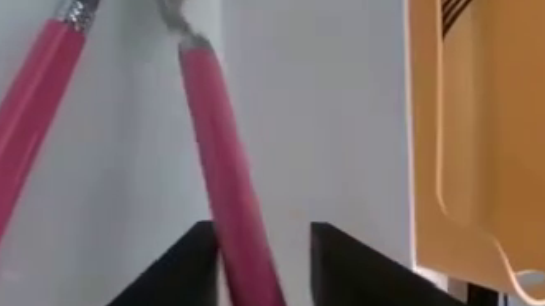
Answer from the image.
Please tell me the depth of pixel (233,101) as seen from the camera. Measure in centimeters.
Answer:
21.1 cm
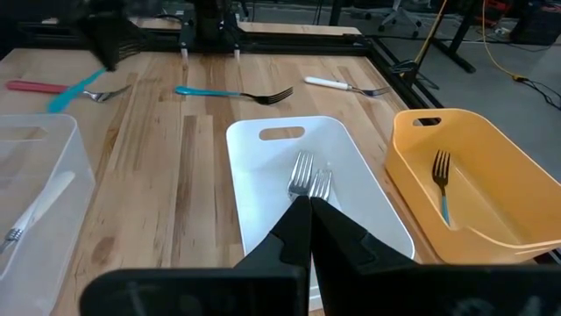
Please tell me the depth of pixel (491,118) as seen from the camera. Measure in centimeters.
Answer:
223.3 cm
